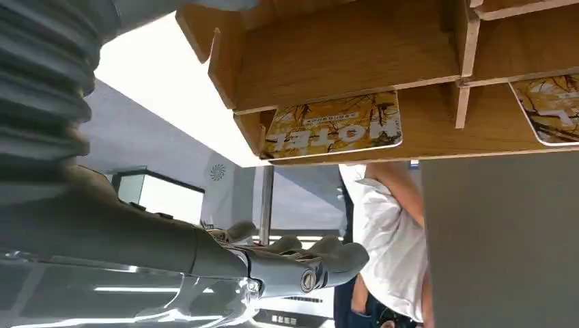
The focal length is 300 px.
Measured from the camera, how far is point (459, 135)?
0.425ft

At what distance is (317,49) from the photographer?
0.14m

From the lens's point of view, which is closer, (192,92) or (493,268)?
(493,268)

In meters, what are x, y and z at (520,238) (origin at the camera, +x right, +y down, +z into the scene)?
(0.168, 0.052, 0.213)

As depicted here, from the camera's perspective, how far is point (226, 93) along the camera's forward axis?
139 millimetres

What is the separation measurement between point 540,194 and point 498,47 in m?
0.17

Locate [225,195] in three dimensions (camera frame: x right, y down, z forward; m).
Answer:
(-0.310, 0.139, 1.431)

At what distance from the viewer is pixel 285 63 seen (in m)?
0.14

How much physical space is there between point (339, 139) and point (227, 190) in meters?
1.37

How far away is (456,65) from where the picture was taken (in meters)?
0.11

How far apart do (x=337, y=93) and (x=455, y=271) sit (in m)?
0.17

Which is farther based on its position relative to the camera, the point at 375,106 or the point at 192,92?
the point at 192,92

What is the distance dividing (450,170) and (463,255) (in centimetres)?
7.3

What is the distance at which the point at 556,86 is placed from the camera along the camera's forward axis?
0.328 feet

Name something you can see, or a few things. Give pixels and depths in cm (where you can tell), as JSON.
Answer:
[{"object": "yellow card", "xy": [332, 126], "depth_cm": 11.7}, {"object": "white shirt", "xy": [382, 233]}, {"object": "wooden divided box", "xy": [356, 55], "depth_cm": 13.1}]

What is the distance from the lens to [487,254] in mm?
214

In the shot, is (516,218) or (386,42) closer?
(386,42)

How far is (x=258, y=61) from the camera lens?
0.497 ft
